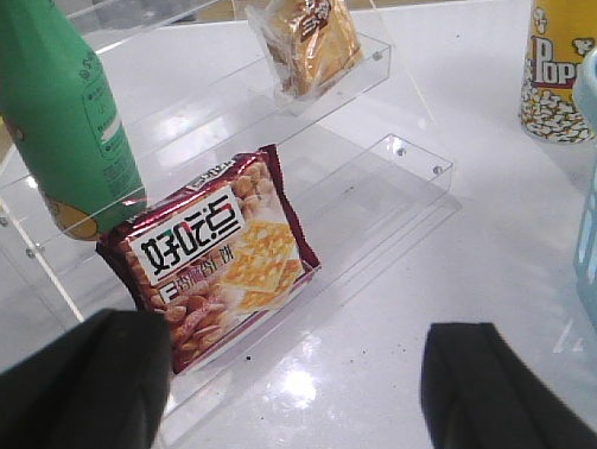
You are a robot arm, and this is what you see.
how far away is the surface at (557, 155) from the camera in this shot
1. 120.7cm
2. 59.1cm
2.

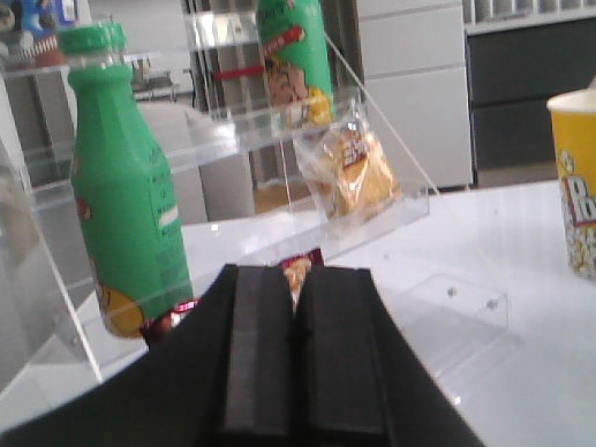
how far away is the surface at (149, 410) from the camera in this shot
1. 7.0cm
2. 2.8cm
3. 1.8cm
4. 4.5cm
1.

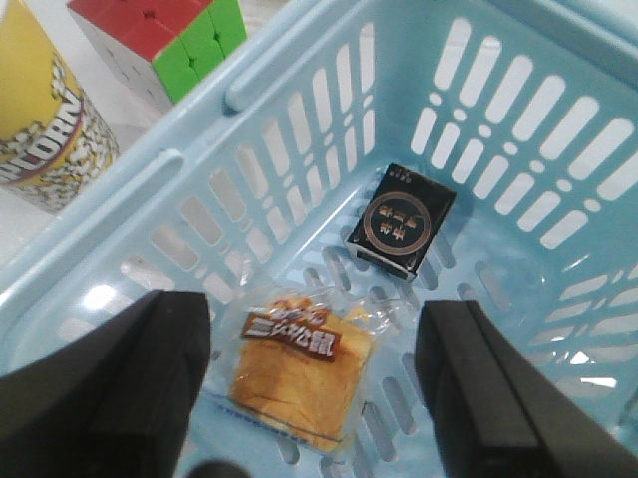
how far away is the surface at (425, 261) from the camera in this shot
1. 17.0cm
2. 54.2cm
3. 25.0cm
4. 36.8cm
4.

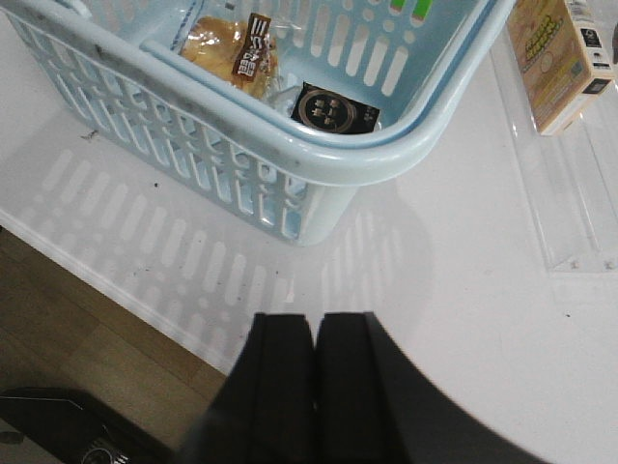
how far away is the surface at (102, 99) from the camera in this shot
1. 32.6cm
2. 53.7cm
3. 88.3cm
1.

